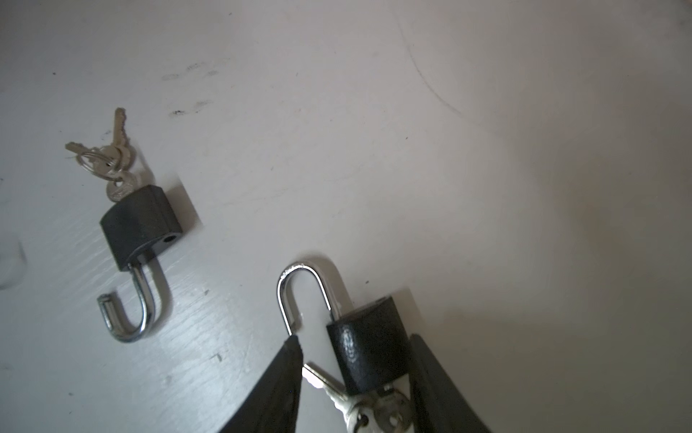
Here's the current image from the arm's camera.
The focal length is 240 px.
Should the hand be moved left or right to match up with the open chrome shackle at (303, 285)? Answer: left
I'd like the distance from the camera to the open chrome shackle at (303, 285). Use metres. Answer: 0.121
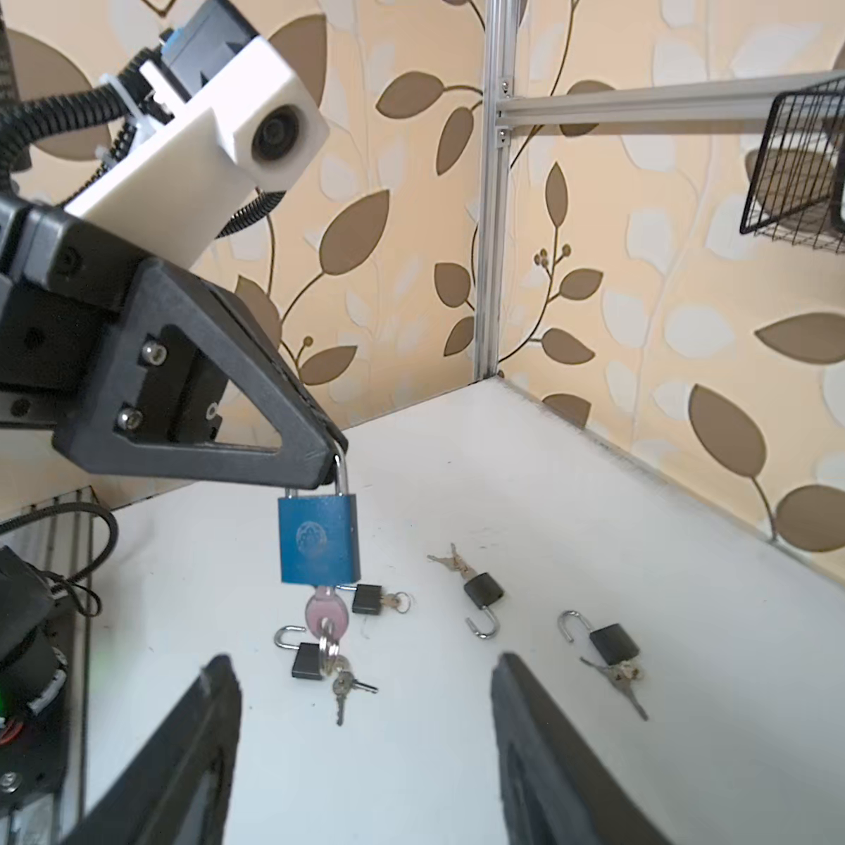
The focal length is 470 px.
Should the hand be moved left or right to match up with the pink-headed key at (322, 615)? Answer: left
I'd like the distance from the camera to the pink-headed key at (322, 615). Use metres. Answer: 0.142
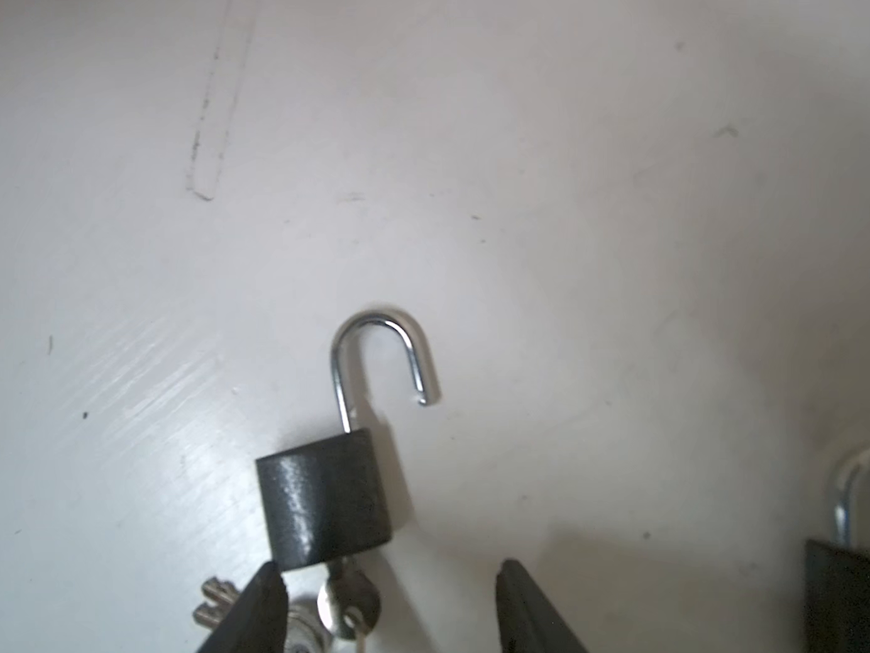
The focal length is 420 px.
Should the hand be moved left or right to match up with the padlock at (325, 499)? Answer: left
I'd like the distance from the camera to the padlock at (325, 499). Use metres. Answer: 0.111
